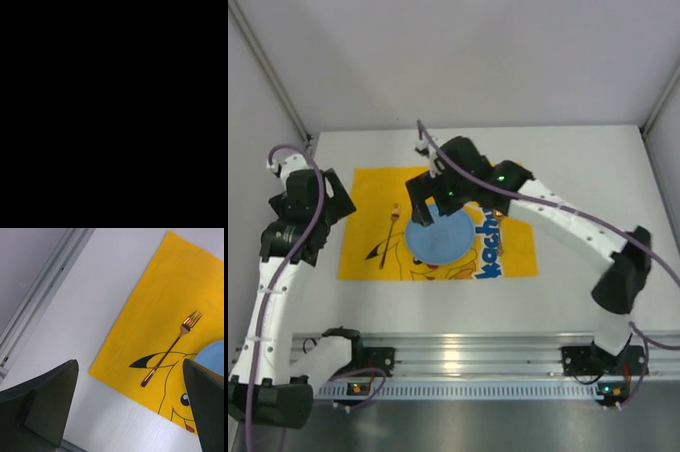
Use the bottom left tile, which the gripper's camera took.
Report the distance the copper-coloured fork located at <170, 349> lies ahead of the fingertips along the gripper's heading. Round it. 0.17 metres
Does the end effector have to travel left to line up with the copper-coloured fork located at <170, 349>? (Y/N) N
